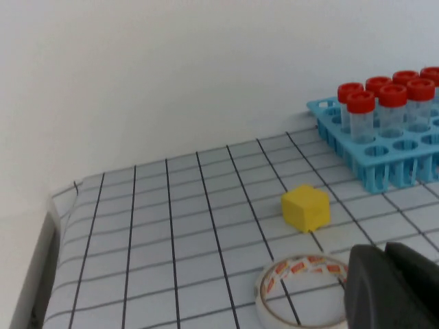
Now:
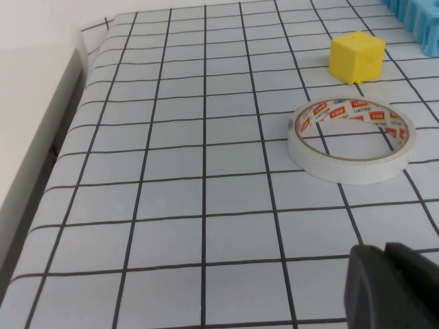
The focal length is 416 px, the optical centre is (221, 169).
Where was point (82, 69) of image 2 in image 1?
[54, 231]
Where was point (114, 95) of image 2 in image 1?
[87, 273]
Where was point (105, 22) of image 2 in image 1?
[74, 186]
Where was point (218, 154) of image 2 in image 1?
out of view
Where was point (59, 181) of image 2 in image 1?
out of view
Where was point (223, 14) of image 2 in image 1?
[183, 167]
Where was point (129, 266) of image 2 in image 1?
out of view
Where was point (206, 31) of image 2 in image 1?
[169, 187]
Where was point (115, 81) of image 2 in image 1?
[87, 255]
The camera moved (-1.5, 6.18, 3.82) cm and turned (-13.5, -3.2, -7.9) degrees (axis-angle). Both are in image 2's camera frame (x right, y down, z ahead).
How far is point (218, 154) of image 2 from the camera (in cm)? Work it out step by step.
Match in image 1: out of view, so can't triangulate
Depth ≈ 35.7 cm
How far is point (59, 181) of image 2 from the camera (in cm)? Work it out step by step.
Match in image 1: out of view, so can't triangulate
Depth ≈ 34.3 cm
